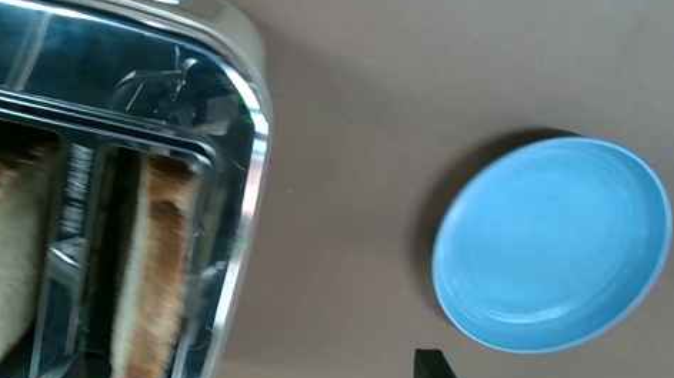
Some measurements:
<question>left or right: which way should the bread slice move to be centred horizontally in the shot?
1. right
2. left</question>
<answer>1. right</answer>
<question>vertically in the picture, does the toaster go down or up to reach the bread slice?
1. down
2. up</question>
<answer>1. down</answer>
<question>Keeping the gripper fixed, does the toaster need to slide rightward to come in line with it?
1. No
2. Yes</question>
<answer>2. Yes</answer>
